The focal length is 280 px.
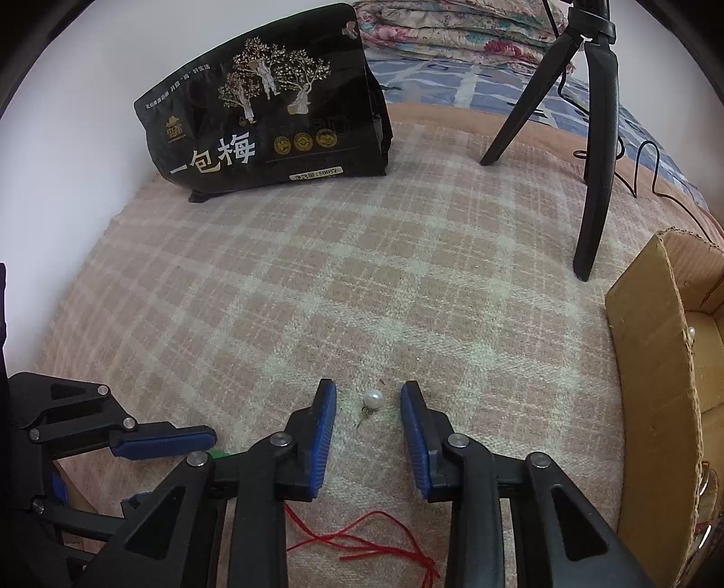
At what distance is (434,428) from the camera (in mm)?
84

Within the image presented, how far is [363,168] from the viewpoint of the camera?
20.1 cm

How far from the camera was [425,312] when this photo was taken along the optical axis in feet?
0.453

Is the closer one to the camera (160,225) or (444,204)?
(444,204)

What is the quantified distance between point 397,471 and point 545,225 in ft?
0.584

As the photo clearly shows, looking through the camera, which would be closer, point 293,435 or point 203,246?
point 293,435

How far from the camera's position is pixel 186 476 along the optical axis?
0.185 ft

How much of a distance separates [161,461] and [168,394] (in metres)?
0.043

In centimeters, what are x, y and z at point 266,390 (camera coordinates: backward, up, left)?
(-13.0, -3.8, 4.9)

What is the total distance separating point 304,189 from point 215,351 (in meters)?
0.148

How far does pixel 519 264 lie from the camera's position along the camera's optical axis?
5.67 inches

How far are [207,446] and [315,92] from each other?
232 mm

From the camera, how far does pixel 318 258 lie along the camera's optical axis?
168mm

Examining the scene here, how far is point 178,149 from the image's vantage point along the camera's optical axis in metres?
0.190

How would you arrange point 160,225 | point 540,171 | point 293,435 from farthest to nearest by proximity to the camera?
1. point 160,225
2. point 540,171
3. point 293,435

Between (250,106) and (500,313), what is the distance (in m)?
0.230

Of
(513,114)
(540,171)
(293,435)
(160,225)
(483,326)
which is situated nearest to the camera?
(293,435)

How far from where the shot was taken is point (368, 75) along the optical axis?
13.8cm

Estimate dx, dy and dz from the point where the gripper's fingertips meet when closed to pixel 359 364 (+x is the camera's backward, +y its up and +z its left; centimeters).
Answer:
(-0.1, 1.3, 0.3)

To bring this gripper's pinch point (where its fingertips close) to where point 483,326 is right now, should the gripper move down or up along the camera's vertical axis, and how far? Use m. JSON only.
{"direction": "up", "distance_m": 0.031}

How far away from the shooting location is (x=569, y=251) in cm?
14.4

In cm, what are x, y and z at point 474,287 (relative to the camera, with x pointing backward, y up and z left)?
(-14.1, 1.5, -5.9)

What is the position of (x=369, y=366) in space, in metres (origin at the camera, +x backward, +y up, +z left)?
(-0.128, -0.024, -0.002)

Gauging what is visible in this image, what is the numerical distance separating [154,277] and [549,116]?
0.587m

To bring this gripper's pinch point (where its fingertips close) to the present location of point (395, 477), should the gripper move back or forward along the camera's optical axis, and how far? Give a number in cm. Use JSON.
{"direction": "back", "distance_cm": 2.8}

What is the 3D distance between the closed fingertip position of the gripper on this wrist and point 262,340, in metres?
0.063

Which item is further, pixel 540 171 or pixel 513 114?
pixel 540 171
